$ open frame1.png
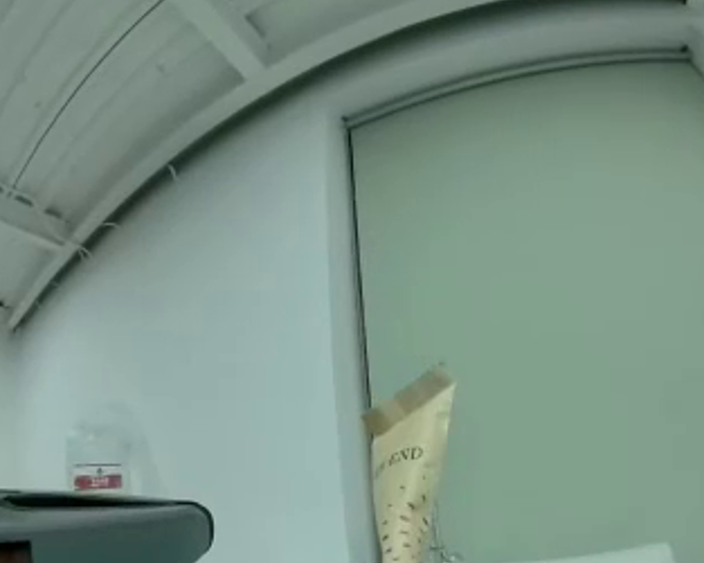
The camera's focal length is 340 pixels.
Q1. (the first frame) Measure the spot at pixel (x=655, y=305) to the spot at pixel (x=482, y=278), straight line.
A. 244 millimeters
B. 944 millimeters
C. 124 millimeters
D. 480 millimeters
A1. D

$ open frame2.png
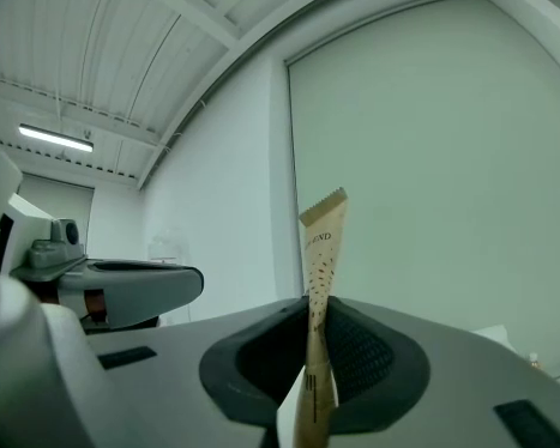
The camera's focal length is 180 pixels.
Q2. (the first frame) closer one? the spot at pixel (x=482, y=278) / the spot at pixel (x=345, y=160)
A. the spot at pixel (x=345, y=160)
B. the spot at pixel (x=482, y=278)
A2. B

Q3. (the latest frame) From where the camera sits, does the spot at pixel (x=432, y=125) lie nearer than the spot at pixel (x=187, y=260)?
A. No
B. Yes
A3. B

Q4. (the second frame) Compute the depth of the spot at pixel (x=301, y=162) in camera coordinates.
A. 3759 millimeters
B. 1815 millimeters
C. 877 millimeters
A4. C

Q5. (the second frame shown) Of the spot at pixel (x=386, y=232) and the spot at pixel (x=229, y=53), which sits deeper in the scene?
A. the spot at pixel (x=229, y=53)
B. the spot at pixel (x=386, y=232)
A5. A

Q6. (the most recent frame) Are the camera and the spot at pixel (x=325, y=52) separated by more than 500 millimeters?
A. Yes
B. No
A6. A

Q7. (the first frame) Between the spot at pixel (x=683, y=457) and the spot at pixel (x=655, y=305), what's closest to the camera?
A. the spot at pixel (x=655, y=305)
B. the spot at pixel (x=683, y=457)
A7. B

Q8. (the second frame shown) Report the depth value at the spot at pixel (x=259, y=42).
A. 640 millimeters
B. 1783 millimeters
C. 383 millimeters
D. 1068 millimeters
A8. D

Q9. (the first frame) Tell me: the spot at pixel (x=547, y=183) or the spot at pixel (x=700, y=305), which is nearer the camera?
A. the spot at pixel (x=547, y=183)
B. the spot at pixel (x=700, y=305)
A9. B

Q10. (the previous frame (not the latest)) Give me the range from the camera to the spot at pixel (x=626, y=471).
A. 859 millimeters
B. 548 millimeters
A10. B

